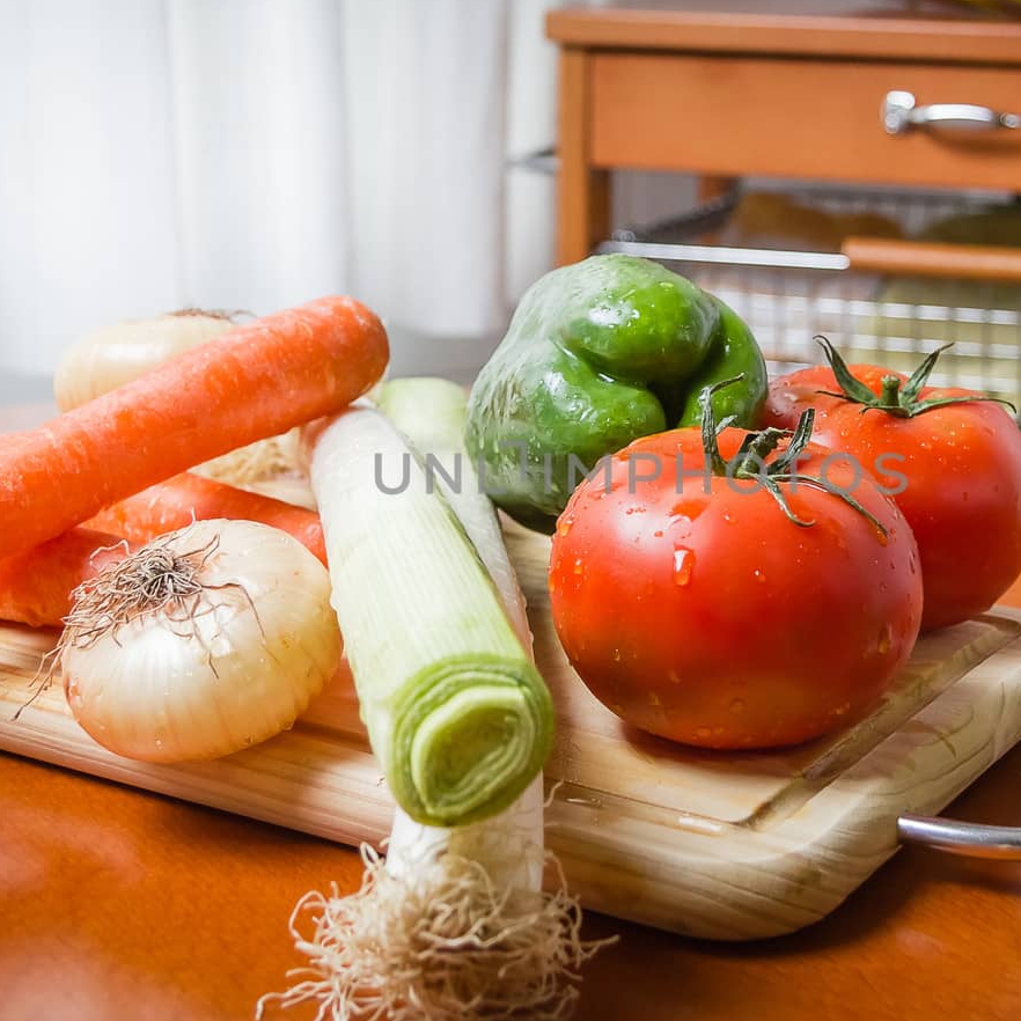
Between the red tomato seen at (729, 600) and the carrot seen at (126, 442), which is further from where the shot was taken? The carrot
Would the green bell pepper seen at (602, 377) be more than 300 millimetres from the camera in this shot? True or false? True
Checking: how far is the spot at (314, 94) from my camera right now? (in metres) 1.377 metres
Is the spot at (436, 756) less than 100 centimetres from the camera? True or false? True
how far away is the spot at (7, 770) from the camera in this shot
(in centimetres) 63.6 centimetres
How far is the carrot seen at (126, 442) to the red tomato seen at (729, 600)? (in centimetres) 20.4 centimetres
